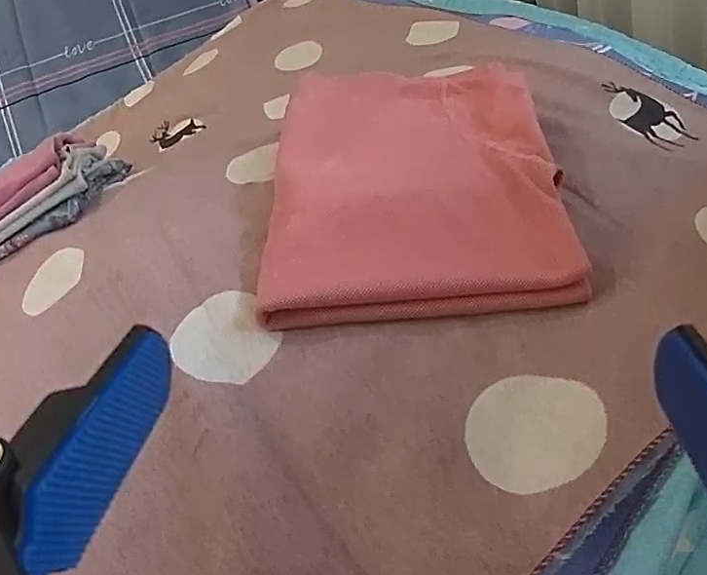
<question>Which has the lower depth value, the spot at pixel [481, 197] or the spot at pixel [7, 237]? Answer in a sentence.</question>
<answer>The spot at pixel [481, 197] is closer to the camera.</answer>
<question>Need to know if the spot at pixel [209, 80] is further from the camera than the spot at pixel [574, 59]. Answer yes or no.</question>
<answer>Yes</answer>
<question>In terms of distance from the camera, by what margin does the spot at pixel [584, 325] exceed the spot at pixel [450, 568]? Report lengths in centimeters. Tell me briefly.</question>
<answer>Roughly 8.6 cm.</answer>
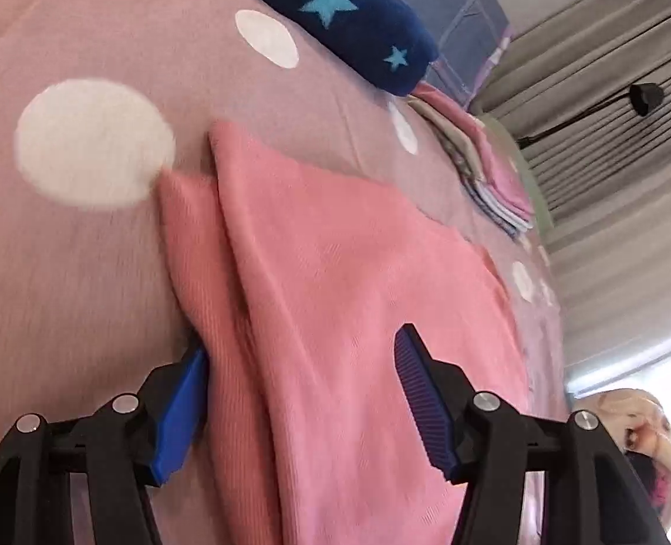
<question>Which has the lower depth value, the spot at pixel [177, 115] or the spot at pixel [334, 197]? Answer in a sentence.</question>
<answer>The spot at pixel [177, 115] is closer to the camera.</answer>
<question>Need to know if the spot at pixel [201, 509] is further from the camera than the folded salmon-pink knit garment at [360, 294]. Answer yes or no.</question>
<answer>No</answer>
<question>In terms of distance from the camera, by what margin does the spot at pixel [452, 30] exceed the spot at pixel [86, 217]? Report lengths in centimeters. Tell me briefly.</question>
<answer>Roughly 91.1 cm.</answer>
